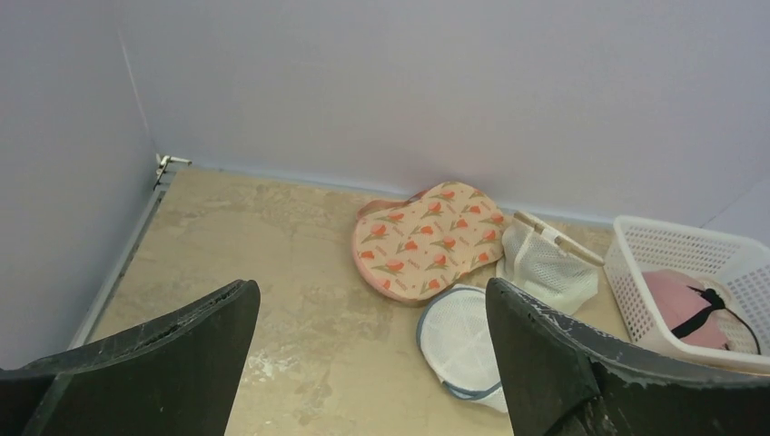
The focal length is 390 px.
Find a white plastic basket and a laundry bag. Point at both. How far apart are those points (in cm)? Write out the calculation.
White plastic basket: pixel (723, 258), depth: about 78.4 cm
Laundry bag: pixel (453, 329), depth: about 57.9 cm
Gap across the image: about 58.8 cm
Depth gap = 78.4 - 57.9 = 20.5 cm
Straight-line distance = sqrt(gap across the image^2 + depth gap^2) = sqrt(58.8^2 + 20.5^2) = 62.3 cm
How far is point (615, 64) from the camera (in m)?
0.59
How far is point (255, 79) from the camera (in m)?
0.61
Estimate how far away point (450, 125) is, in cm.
67.7
